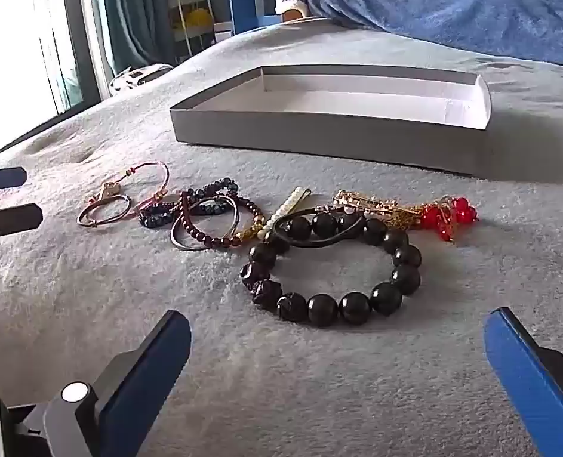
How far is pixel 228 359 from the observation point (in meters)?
0.147

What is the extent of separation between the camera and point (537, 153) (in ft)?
0.867

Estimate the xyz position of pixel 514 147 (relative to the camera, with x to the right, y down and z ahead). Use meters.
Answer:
(0.209, -0.074, 0.278)

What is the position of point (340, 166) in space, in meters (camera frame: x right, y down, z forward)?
(0.045, -0.047, 0.277)

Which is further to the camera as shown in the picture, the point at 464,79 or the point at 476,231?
the point at 464,79

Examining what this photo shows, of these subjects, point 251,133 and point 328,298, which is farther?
point 251,133

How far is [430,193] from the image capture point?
233 mm

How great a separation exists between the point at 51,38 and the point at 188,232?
218.4 centimetres

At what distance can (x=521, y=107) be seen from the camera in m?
0.367

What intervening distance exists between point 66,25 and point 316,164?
7.227 feet

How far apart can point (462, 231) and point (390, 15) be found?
3.188 ft

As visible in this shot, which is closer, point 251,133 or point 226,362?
point 226,362

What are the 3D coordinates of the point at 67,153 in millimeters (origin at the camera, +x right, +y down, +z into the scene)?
(-274, -90, 402)

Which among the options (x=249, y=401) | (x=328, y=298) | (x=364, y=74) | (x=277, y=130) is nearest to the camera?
(x=249, y=401)

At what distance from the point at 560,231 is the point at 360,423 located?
0.561 ft

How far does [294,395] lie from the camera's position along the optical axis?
0.128 metres

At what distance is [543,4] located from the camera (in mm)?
661

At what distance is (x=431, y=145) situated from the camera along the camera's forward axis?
0.800 feet

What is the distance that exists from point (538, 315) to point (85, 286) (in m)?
0.242

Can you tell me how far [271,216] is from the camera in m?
0.234

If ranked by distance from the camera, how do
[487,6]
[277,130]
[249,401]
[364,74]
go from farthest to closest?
1. [487,6]
2. [364,74]
3. [277,130]
4. [249,401]

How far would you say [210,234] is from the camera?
22.7 centimetres

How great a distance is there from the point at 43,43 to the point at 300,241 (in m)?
2.231
